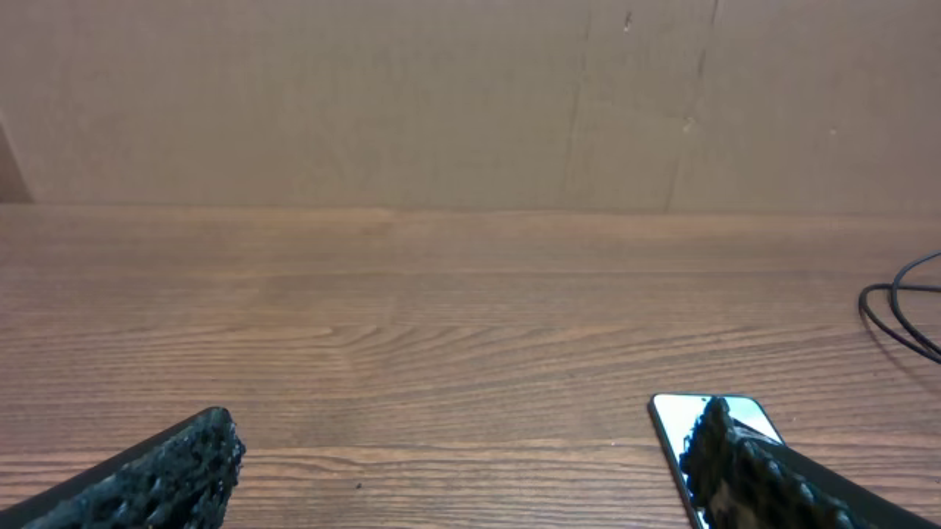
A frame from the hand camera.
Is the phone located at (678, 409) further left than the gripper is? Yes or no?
no
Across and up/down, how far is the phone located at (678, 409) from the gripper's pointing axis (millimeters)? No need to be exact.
right 141 mm / down 158 mm
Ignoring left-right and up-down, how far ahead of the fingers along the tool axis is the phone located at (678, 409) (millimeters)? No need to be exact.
about 177 mm
